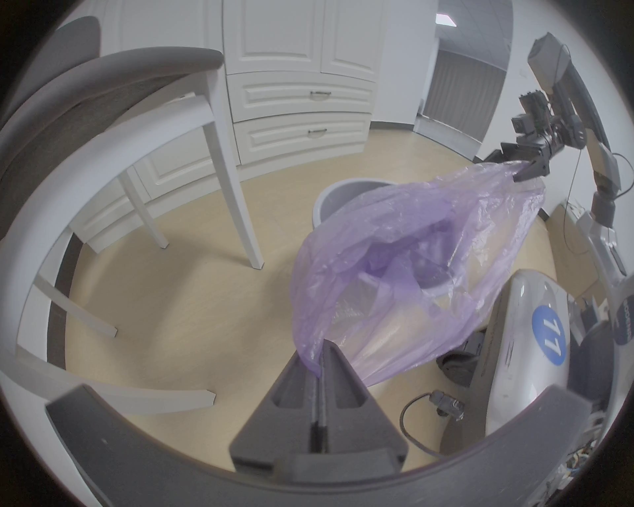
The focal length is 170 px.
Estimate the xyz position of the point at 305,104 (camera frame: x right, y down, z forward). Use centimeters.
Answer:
(-4.9, -65.3, 59.3)

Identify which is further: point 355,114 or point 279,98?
point 355,114

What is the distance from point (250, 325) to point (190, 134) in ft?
2.18

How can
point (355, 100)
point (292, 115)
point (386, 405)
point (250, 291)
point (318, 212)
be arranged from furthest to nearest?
point (355, 100) → point (292, 115) → point (250, 291) → point (386, 405) → point (318, 212)

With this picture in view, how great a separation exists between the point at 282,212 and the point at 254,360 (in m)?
0.46

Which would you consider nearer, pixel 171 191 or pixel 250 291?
pixel 250 291

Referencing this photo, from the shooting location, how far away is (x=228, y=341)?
321mm

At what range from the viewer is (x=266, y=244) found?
49.4 centimetres

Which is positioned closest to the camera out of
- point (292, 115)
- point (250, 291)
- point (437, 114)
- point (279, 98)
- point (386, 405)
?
point (386, 405)

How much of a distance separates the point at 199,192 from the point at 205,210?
12.4 centimetres

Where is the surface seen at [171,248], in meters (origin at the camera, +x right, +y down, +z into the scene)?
(-0.489, -0.020, 0.465)

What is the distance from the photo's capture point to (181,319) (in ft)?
1.10

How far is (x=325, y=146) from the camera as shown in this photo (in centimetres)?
83.7

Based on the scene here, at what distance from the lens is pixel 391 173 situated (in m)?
0.85

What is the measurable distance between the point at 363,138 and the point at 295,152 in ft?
1.58

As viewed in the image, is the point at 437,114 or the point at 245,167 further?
the point at 437,114

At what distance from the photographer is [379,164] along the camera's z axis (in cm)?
91.3

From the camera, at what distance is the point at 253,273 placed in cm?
43.0

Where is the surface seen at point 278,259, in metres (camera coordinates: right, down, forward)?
(-0.106, 0.013, 0.464)

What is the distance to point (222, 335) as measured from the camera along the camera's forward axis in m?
0.33

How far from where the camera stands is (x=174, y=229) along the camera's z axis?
516mm

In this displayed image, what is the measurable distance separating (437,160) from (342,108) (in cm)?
103.6

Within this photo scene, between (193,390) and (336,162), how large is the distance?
1062mm
